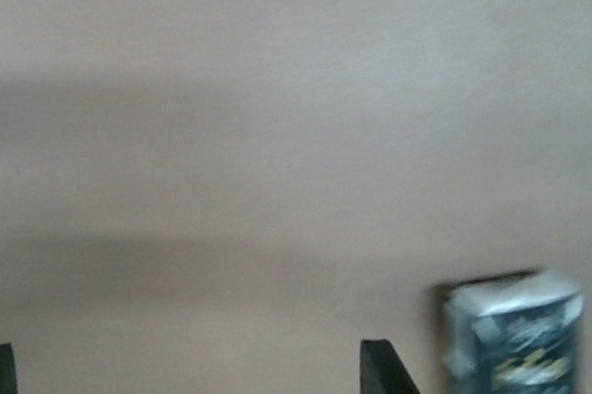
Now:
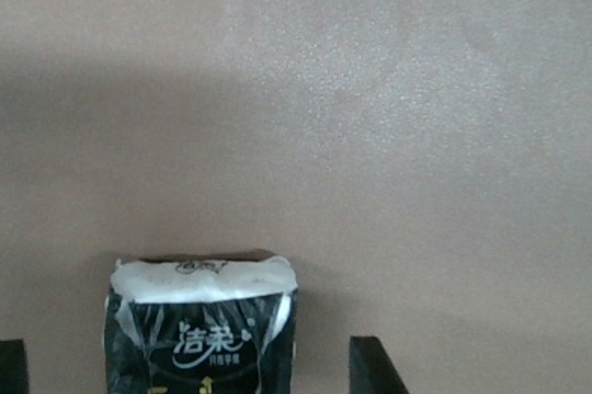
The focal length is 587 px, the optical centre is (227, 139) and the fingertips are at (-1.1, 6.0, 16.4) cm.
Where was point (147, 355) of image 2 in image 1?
[491, 346]
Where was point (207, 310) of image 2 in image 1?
[527, 312]
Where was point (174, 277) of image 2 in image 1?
[501, 291]
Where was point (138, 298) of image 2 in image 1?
[486, 310]
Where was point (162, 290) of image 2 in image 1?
[497, 303]
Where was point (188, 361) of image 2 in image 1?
[516, 347]
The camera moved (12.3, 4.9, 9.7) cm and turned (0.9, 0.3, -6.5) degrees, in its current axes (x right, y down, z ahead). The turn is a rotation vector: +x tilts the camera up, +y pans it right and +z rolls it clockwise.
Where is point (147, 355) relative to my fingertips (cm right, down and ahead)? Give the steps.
In image 1: (491, 346)
Lens distortion: small
Corrected for the turn = (491, 346) rotated by (-0.9, -0.3, 6.5) degrees = (463, 385)
Parallax in x = 463 - 147 = 316 px
Pixels from centre = 463 - 227 = 236 px
Depth = (focal length * move right - pixels from centre * move ahead) / parallax = (587 * 12.3 - 236 * 9.7) / 316 = (7220.1 - 2289.2) / 316 = 4930.9 / 316 = 15.6 cm
Right of the camera = (x - centre x) * depth / focal length = (147 - 227) * 15.6 / 587 = -2.1 cm
Down from the camera = (y - centre y) * depth / focal length = (355 - 139) * 15.6 / 587 = 5.7 cm
From the fingertips = (right, down, depth) - fingertips = (-2.1, 5.7, 15.6) - (-1.1, 6.0, 16.4) = (-1.0, -0.3, -0.8) cm
Between the fingers? yes
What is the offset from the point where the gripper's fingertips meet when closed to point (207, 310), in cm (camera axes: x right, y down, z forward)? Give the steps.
In image 1: (527, 312)
Lens distortion: small
Corrected for the turn = (527, 312) rotated by (-0.9, -0.3, 6.5) degrees = (503, 354)
Parallax in x = 503 - 207 = 296 px
Pixels from centre = 503 - 227 = 276 px
Depth = (focal length * move right - pixels from centre * move ahead) / parallax = (587 * 12.3 - 276 * 9.7) / 296 = (7220.1 - 2677.2) / 296 = 4542.9 / 296 = 15.3 cm
Right of the camera = (x - centre x) * depth / focal length = (207 - 227) * 15.3 / 587 = -0.5 cm
Down from the camera = (y - centre y) * depth / focal length = (310 - 139) * 15.3 / 587 = 4.5 cm
From the fingertips = (right, down, depth) - fingertips = (-0.5, 4.5, 15.3) - (-1.1, 6.0, 16.4) = (0.6, -1.5, -1.1) cm
Between the fingers? maybe
